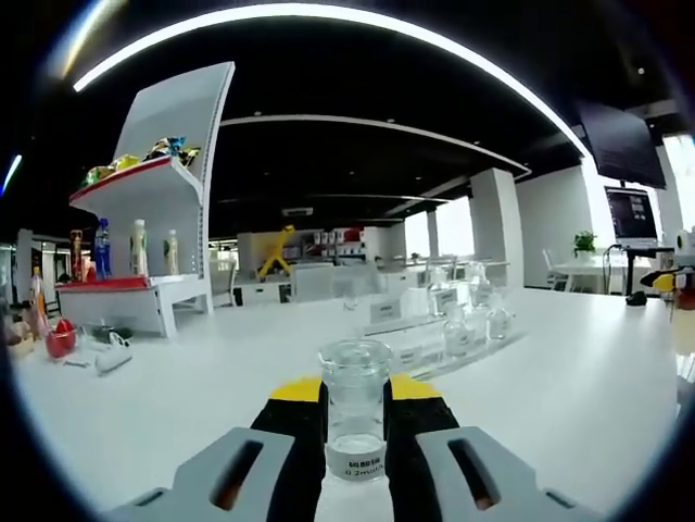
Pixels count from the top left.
The white table located at (196, 392) is at a depth of 0.8 feet.
The surface at (318, 199) is at a depth of 16.7 feet.
The surface at (272, 291) is at a depth of 7.4 feet.
